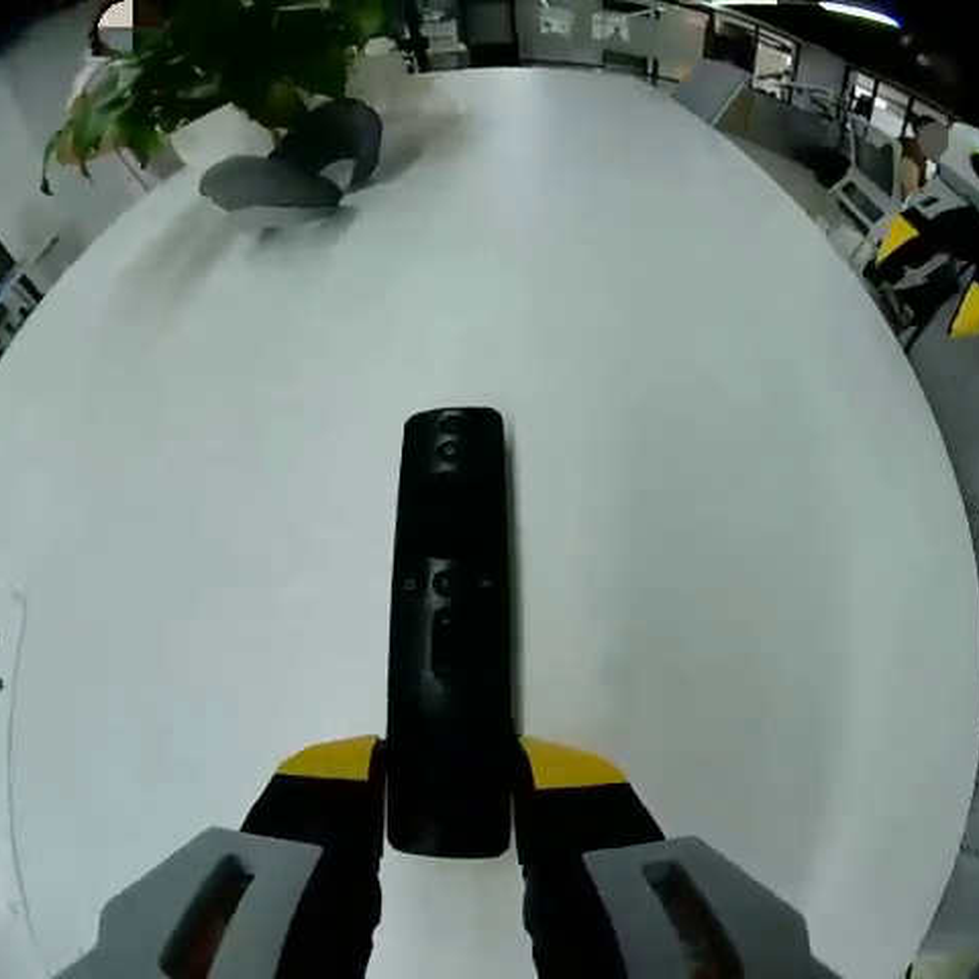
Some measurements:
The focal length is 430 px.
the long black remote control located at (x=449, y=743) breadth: 1.4 inches
